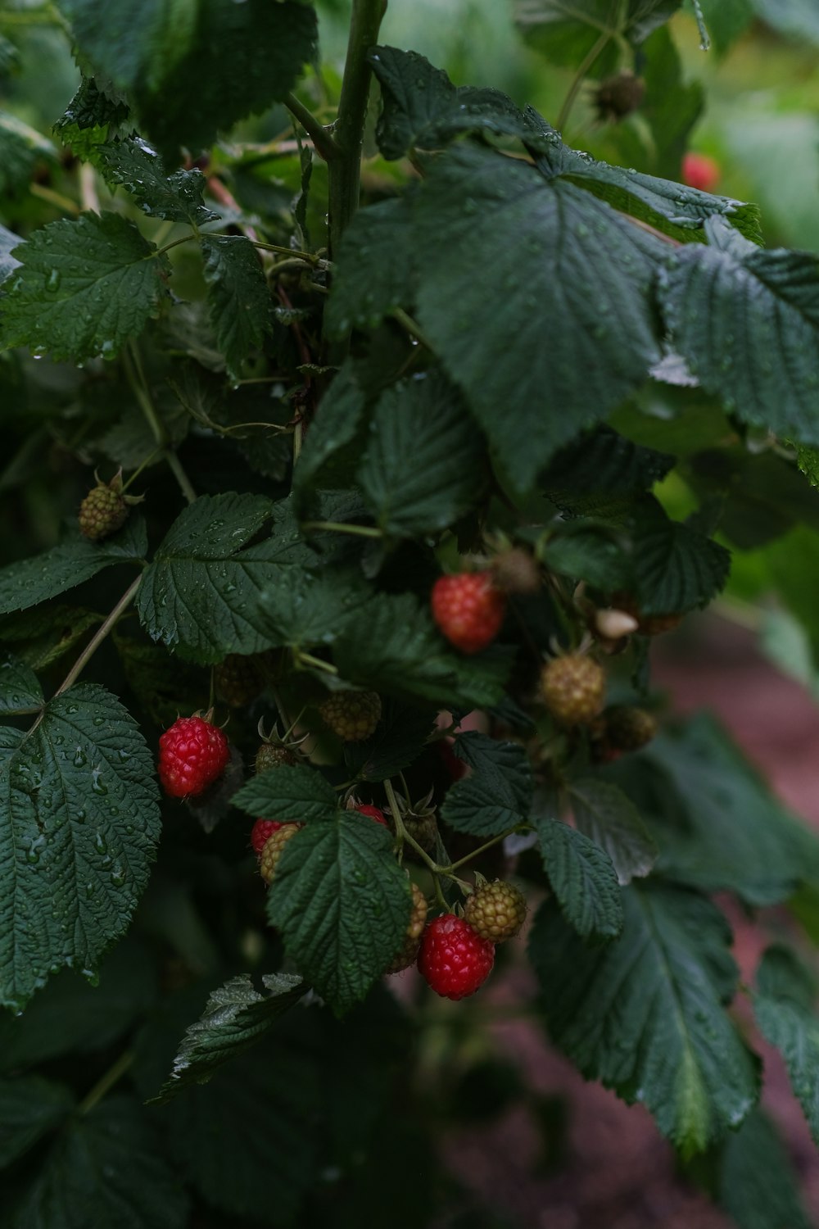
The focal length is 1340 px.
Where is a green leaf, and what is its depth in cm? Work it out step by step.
Location: (531, 301)
Edge pixels: (479, 149), (575, 434)
Apparent size = √((575 - 479)² + (434 - 149)²) = 301 px
Physical size ≈ 6.6 cm
Depth = focal length · physical size / apparent size = 1340 · 6.6 / 301 = 29.4 cm
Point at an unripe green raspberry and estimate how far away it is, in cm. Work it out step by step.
Location: (411, 933)
Edge pixels: (400, 972), (423, 892)
Apparent size = √((423 - 400)² + (972 - 892)²) = 83 px
Physical size ≈ 2.1 cm
Depth = focal length · physical size / apparent size = 1340 · 2.1 / 83 = 33.9 cm
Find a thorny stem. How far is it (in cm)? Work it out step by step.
Location: (98, 637)
Edge pixels: (58, 695), (142, 574)
Apparent size = √((142 - 58)² + (695 - 574)²) = 147 px
Physical size ≈ 4.2 cm
Depth = focal length · physical size / apparent size = 1340 · 4.2 / 147 = 38.3 cm
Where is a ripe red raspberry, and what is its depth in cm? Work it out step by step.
Location: (468, 609)
Edge pixels: (458, 573), (479, 651)
Apparent size = √((479 - 458)² + (651 - 573)²) = 81 px
Physical size ≈ 1.8 cm
Depth = focal length · physical size / apparent size = 1340 · 1.8 / 81 = 29.8 cm
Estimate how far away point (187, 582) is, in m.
0.365
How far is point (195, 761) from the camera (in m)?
0.355
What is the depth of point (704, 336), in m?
0.309
